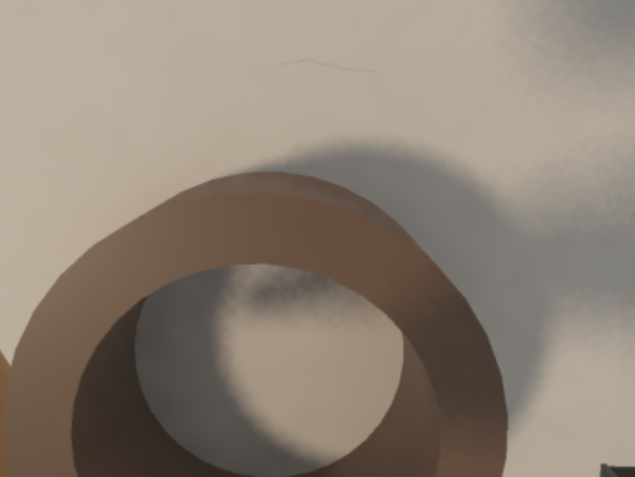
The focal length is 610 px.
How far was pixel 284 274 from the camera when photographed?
0.555 ft

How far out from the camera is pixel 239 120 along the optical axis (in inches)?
6.33

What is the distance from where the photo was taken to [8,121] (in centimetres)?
16.0

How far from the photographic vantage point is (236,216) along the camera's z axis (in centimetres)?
11.7

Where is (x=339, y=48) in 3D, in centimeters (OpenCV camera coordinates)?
(0.6, -4.9, 15.8)

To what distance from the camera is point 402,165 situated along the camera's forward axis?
0.164 meters

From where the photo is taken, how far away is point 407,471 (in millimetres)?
146

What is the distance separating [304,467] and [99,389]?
6.9 centimetres

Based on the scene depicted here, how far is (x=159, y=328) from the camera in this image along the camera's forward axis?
171mm

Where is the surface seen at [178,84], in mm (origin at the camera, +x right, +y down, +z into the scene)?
(-36, -40, 159)

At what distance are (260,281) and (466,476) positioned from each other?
0.073 m

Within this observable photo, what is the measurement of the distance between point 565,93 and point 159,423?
0.144 m

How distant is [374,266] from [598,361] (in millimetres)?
94

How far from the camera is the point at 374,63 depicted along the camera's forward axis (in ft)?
0.521

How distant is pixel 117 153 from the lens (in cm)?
16.2

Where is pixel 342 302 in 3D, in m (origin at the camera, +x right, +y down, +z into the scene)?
(0.007, 0.018, 0.171)
